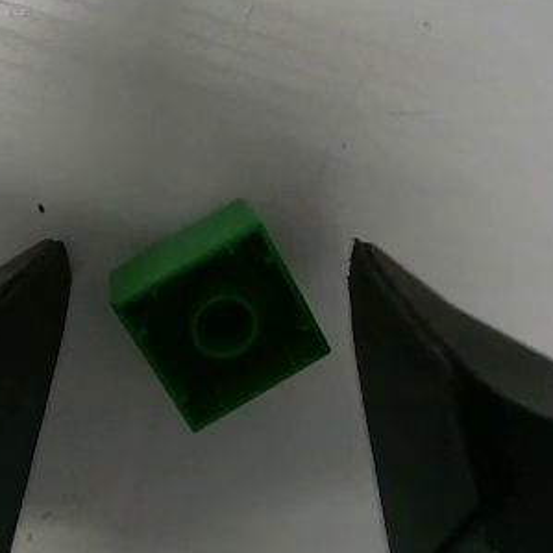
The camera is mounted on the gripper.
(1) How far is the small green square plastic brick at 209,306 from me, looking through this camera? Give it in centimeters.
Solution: 14.4 cm.
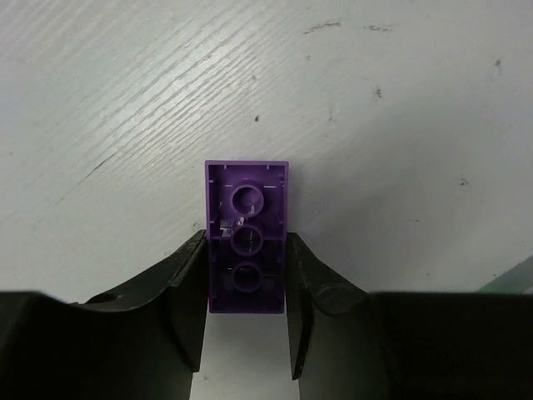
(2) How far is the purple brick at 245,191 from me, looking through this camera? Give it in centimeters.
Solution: 13.0 cm.
